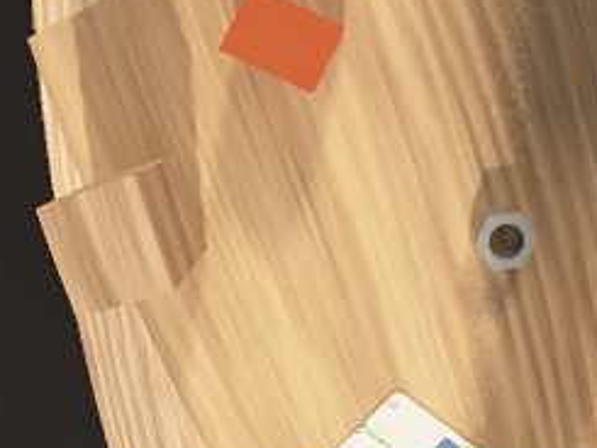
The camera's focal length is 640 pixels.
Could you estimate how much farther the surface at (x=135, y=81) is from the camera than the block near (x=123, y=237)?
3.6 cm

I'd like the distance from the camera to the surface at (x=254, y=244).
22.2 cm

So how far away from us is the nut near (x=515, y=249) in this picture?
21.1 cm

Need depth of the surface at (x=205, y=283) from the camera.
22.7 cm

